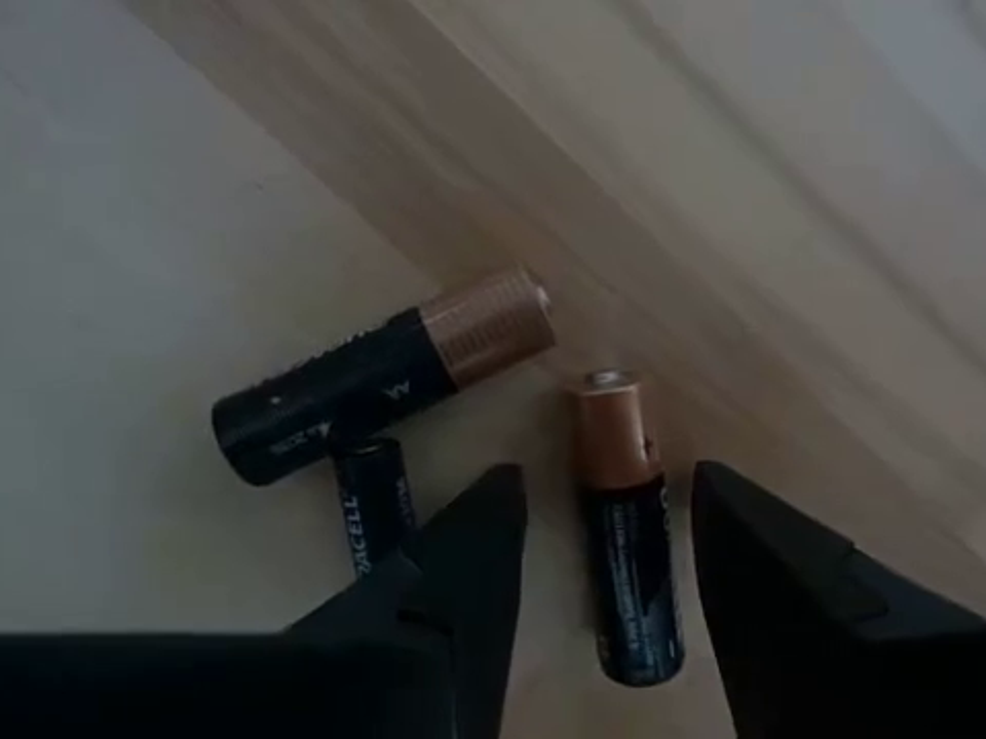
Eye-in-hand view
Input: The black-and-copper battery near 625,538 is the target. How far do I shift sideways and vertically to align?
Output: 0.4 centimetres to the right; 0.1 centimetres down.
